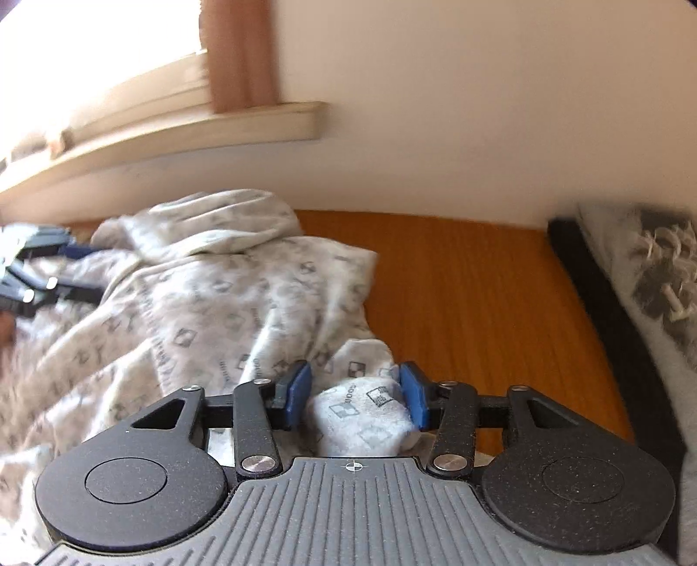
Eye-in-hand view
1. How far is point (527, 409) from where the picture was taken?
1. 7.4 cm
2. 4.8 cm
1
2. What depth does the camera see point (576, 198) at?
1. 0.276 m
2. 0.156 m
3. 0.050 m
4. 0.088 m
1
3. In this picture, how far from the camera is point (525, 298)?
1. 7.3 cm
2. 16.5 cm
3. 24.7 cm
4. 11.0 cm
3
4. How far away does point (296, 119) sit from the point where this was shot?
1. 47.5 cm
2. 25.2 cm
2
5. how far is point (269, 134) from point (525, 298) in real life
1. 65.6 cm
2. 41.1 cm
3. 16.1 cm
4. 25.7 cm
4
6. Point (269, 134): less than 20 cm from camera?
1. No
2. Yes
1
